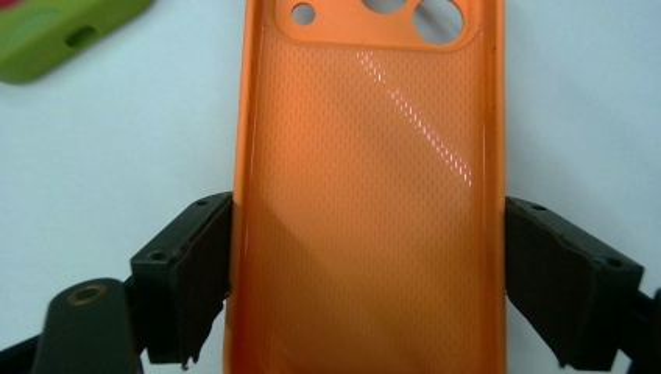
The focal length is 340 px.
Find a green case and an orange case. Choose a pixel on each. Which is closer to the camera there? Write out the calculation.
Green case: at (49, 27), depth ≈ 12.2 cm
Orange case: at (368, 295), depth ≈ 8.3 cm
Depths: 8.3 < 12.2
Closer to the camera: orange case
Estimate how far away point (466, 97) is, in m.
0.09
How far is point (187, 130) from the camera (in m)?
0.12
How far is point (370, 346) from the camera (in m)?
0.08
